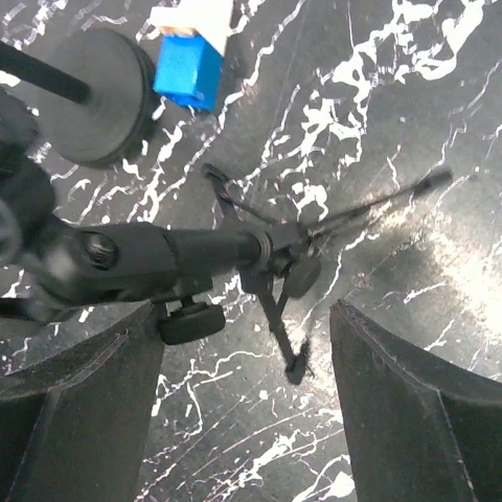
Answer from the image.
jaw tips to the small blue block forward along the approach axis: 19.2 cm
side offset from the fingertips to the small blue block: left 4.0 cm
